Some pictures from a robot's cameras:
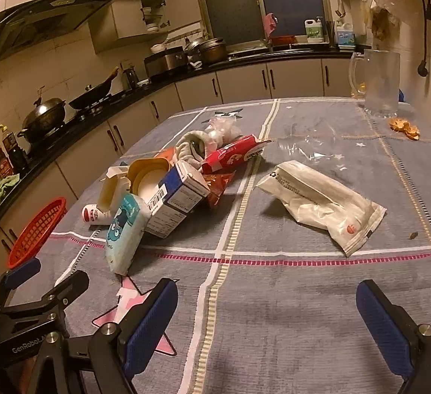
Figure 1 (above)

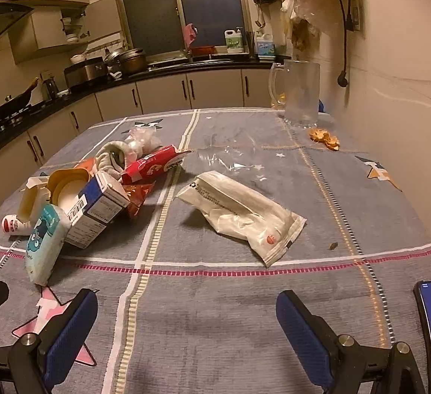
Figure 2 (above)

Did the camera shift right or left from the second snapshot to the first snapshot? Left.
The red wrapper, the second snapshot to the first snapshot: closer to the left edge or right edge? Right edge.
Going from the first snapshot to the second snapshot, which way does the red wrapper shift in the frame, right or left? Left.
